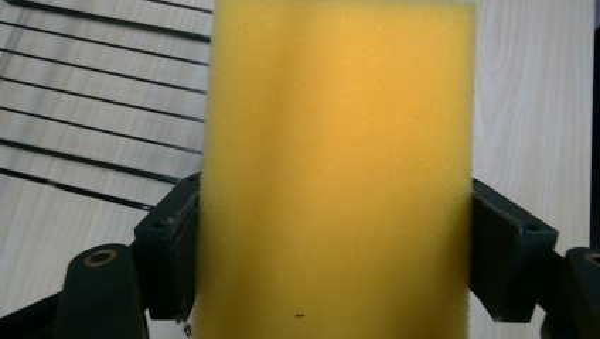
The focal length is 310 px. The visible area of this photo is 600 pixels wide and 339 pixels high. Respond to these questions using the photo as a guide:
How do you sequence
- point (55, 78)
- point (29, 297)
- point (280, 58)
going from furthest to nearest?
point (55, 78)
point (29, 297)
point (280, 58)

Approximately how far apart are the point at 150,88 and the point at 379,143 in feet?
0.659

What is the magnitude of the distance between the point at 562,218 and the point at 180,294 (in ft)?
0.777

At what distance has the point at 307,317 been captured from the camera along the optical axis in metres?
0.068

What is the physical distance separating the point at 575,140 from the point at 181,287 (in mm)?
262

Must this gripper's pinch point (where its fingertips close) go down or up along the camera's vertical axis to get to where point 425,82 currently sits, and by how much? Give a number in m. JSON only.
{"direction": "up", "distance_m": 0.026}

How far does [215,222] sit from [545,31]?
0.280 m

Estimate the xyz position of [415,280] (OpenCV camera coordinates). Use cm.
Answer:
(2.7, 2.5, 6.9)

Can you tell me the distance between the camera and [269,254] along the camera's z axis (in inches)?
2.69

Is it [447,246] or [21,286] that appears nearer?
[447,246]

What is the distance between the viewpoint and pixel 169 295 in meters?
0.068

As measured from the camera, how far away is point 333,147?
0.219ft

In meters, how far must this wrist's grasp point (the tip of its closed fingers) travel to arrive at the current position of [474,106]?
0.161

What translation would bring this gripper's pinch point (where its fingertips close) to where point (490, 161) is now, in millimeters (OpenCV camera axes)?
(119, -12, 94)

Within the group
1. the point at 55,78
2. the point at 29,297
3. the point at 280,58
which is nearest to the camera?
the point at 280,58

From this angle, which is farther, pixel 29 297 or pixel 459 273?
pixel 29 297

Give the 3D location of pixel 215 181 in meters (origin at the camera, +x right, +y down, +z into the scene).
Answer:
(-0.019, 0.003, 0.072)

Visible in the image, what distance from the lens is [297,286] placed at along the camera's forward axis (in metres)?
0.068

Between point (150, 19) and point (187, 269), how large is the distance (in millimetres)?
224

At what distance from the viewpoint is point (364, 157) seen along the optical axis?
0.067m

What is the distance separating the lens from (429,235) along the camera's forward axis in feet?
0.229

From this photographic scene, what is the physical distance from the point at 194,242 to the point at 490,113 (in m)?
0.219

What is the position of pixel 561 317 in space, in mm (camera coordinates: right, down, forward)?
(54, 31, 63)

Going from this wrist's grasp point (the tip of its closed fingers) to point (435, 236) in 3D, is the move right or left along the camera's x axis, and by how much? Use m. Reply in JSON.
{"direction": "right", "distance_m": 0.021}

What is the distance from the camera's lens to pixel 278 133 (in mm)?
67

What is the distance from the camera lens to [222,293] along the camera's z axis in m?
0.072

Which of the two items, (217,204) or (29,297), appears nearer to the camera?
(217,204)
